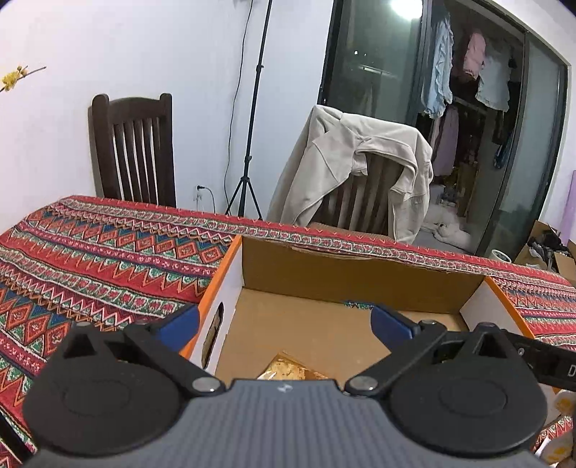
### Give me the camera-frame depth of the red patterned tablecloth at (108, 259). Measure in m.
0.311 metres

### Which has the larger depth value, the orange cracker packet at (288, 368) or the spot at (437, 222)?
The spot at (437, 222)

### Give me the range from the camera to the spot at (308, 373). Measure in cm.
21.0 centimetres

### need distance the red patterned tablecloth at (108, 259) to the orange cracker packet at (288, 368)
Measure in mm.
278 millimetres

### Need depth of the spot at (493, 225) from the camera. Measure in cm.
190.8 centimetres

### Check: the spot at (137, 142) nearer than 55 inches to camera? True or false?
True

